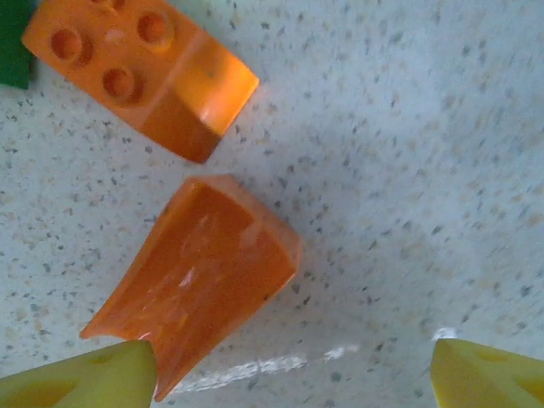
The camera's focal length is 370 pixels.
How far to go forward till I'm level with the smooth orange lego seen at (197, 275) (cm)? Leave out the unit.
1.0
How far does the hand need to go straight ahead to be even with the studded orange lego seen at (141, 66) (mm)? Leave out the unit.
32
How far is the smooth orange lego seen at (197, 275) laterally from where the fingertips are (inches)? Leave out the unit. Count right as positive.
-1.0
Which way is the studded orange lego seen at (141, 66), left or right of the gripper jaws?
left
